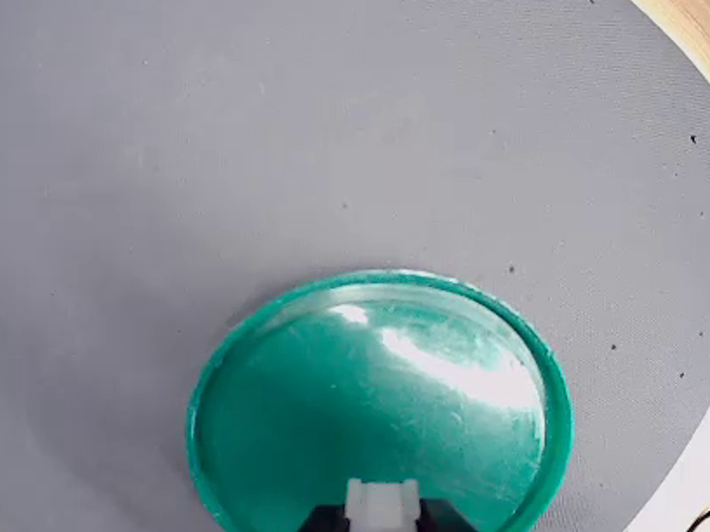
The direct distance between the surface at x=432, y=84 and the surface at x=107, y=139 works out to 3.0 inches.
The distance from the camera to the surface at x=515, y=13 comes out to 3.9 inches.
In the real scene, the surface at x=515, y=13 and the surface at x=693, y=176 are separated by 2.6 inches, point to point.
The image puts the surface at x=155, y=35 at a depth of 3.8 inches.
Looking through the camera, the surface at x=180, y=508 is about 4.0 inches away.
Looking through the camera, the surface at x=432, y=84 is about 3.9 inches away.
